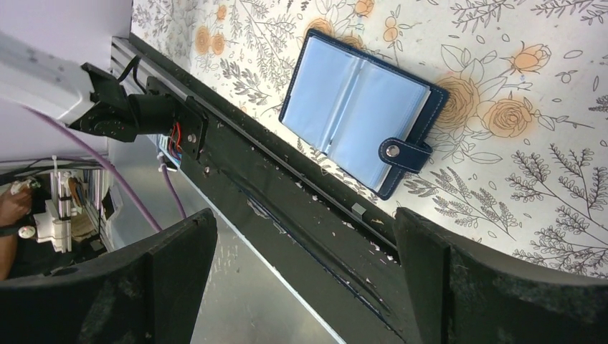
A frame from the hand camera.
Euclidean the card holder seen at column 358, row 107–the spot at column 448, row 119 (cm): 7.5
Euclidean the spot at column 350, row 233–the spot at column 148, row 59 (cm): 49.8
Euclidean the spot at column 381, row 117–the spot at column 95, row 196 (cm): 91.5
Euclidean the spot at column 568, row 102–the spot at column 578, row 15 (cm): 5.0
